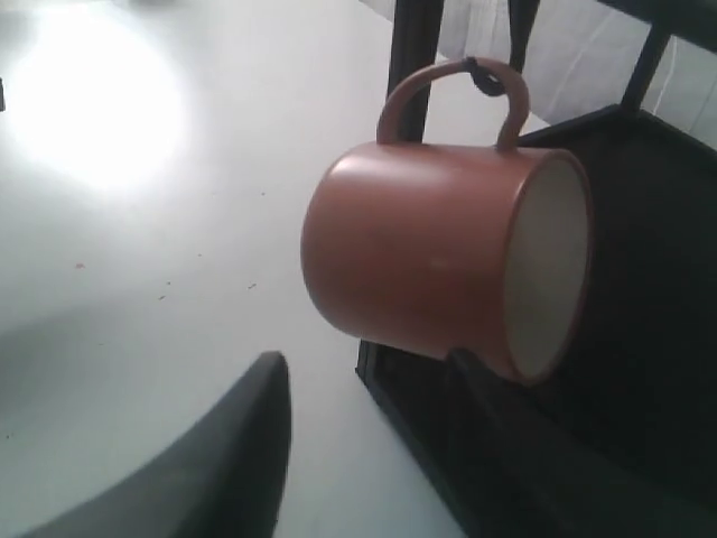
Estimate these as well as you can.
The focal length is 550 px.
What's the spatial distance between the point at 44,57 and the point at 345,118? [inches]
about 15.7in
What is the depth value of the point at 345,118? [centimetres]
about 69.5cm
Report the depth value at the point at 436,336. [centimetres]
about 18.5cm
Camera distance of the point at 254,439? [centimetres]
about 8.0cm
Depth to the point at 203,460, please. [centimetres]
about 7.4cm
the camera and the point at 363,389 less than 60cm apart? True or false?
true
